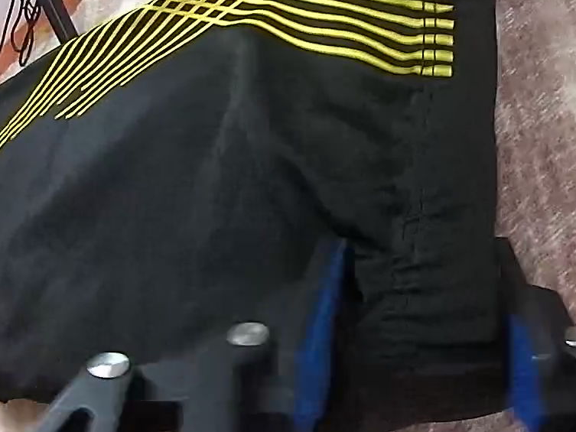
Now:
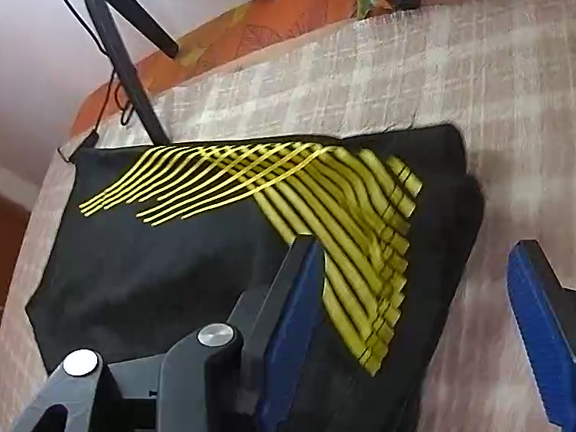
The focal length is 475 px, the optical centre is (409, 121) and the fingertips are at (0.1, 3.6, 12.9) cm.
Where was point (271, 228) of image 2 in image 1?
[252, 32]
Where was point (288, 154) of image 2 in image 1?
out of view
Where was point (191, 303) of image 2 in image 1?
[136, 165]
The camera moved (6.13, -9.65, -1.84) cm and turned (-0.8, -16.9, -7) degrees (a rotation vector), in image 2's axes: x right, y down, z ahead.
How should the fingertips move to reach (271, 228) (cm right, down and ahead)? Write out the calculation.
Same point in image 1: (252, 32)
Lens distortion: small
Corrected for the turn = (252, 32) rotated by (0.8, 16.9, 7) degrees = (409, 20)
Shift in y = 20 − 228 = -208 px
Pixels from centre = 20 − 121 = -101 px
Depth = (focal length × move down − pixels from centre × move ahead) / shift = (475 × (-9.65) − (-101) × (-1.84)) / (-208) = (-4583.75 − 185.84) / (-208) = -4769.59 / (-208) = 22.9 cm
Right of the camera ≈ -7.0 cm
Down from the camera ≈ 5.4 cm
Offset = (right, down, depth) − fingertips = (-7.0, 5.4, 22.9) − (0.1, 3.6, 12.9) = (-7.1, 1.8, 10.0) cm
Between the fingers? no
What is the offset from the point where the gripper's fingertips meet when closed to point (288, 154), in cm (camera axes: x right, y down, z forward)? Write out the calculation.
Same point in image 1: out of view, so can't triangulate
Estimated depth ≈ 23.5 cm
Right of the camera = (x − centre x) × depth / focal length = (288 − 409) × 23.5 / 475 = -6.0 cm
Down from the camera = (y − centre y) × depth / focal length = (154 − 121) × 23.5 / 475 = 1.6 cm
Offset = (right, down, depth) − fingertips = (-6.0, 1.6, 23.5) − (0.1, 3.6, 12.9) = (-6.1, -2.0, 10.6) cm
Between the fingers? no
